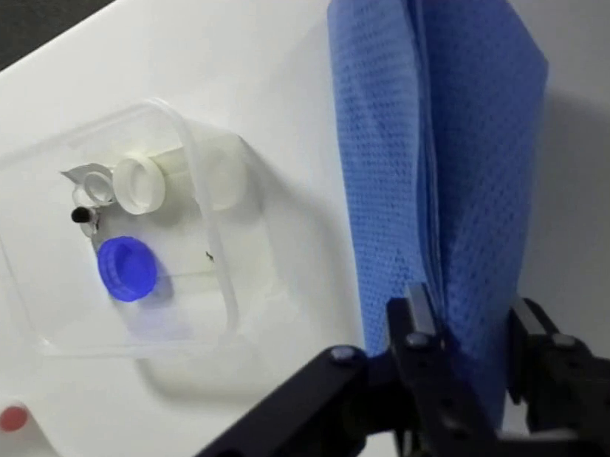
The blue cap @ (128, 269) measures 31 millimeters across.
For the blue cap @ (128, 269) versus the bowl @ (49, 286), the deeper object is the bowl.
